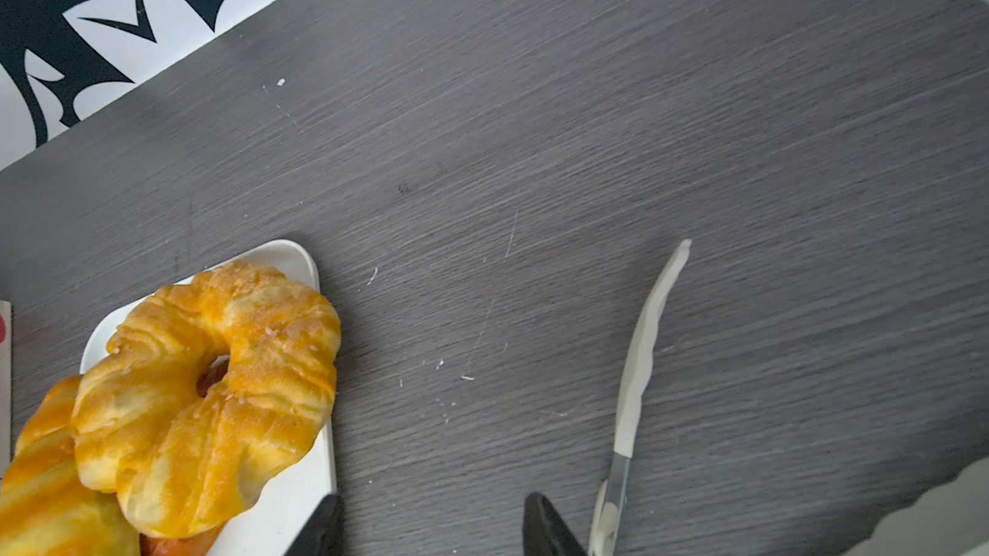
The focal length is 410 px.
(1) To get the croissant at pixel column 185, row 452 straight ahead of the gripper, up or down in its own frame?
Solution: down
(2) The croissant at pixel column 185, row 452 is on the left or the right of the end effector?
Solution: left
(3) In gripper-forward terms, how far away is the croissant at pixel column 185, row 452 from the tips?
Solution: around 0.069m
